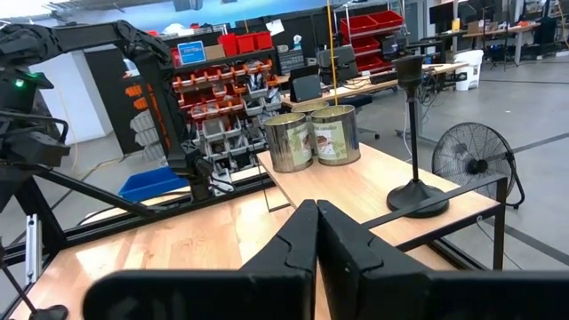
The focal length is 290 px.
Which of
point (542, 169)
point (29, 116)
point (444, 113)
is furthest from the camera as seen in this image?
point (444, 113)

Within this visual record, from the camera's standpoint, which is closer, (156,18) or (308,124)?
(308,124)

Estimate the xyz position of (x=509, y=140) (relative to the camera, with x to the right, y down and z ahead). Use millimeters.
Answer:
(2188, -210, 2779)

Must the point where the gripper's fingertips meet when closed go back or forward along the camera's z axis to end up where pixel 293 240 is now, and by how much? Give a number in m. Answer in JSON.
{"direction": "back", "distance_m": 0.038}

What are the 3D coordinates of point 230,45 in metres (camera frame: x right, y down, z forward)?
(-0.461, -0.948, 2.339)

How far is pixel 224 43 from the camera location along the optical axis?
2320 mm

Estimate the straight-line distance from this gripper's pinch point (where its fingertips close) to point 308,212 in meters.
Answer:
0.019

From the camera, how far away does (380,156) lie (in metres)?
0.506

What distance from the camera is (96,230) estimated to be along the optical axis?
73.5 centimetres

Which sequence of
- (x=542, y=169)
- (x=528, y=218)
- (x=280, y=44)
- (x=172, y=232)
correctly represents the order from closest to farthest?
(x=172, y=232) → (x=528, y=218) → (x=542, y=169) → (x=280, y=44)

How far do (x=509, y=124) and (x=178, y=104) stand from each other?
369.5cm

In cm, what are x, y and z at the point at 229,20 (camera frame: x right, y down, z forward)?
(-98.6, -244.4, 491.9)

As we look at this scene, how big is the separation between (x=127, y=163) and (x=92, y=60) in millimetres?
1661

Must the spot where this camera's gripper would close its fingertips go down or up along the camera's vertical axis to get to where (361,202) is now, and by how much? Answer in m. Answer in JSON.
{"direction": "down", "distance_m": 0.035}

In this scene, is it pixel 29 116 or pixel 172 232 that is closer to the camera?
pixel 29 116

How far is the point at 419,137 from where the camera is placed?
10.580ft

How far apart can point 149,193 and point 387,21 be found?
5017mm

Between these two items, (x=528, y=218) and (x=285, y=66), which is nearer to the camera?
(x=528, y=218)

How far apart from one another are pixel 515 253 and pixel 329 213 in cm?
191.6

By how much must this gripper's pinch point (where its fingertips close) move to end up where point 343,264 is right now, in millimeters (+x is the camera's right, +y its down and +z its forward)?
(3, 6, -40)

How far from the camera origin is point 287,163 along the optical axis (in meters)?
0.505

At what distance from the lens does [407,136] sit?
11.036ft

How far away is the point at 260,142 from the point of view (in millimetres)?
2546

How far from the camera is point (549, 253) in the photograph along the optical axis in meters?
1.463

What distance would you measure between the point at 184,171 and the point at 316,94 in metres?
1.938

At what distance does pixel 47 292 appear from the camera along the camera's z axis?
560 millimetres

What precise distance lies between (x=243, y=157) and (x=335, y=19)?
154.68 inches
